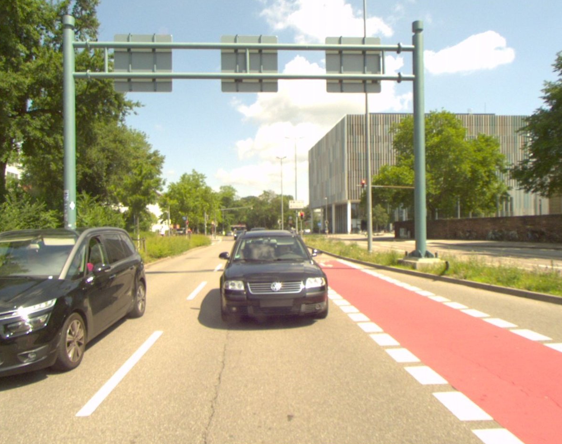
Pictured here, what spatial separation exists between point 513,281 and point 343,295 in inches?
140

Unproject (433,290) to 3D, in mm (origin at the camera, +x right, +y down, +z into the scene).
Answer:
(3522, 1621, 10501)

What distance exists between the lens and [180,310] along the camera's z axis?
28.7ft

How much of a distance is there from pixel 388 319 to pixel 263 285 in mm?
2527

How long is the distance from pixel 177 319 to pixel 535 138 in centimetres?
3302

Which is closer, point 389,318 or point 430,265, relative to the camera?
point 389,318

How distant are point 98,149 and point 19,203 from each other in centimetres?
1245

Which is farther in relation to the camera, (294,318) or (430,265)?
(430,265)

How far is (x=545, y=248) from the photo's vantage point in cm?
3101

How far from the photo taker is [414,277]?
12.3m

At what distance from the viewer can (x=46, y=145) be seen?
21923 mm

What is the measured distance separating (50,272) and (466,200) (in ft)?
188

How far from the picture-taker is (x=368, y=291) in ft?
34.3

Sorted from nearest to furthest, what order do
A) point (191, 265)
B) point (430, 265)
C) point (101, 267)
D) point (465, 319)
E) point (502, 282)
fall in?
point (101, 267) < point (465, 319) < point (502, 282) < point (430, 265) < point (191, 265)

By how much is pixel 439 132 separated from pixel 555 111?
2266cm

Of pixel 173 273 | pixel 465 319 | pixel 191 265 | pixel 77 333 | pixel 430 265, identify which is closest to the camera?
pixel 77 333

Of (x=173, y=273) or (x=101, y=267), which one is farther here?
(x=173, y=273)

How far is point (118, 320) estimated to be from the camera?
6.20 metres

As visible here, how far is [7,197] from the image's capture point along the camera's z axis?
68.3ft

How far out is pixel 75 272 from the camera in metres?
6.05

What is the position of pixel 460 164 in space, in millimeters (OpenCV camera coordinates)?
(19333, -6207, 49608)

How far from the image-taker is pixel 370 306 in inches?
344

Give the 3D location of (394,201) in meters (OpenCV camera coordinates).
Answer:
(13.29, -2.31, 53.36)
